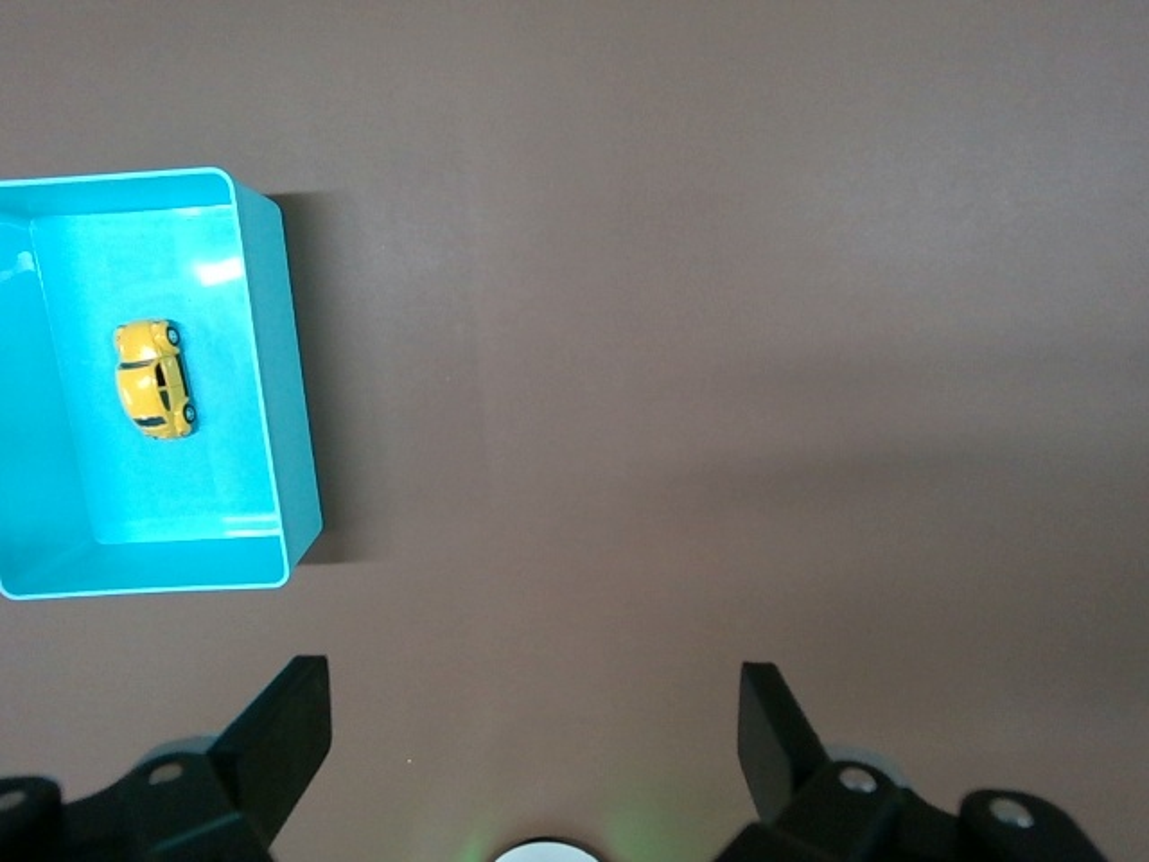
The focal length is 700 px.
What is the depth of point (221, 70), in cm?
57.9
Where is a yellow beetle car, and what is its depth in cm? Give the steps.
Pixel: (149, 376)
Endpoints: (140, 320), (164, 438)
Size in the image = sqrt((164 - 140)^2 + (438 - 320)^2) = 120 px
Real size: about 10.4 cm
Distance from the camera = focal length * real size / size in the image = 700 * 10.4 / 120 = 60.7 cm
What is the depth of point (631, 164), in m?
0.59
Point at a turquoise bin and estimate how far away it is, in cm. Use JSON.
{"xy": [110, 510], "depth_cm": 65.1}
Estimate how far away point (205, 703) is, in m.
0.68
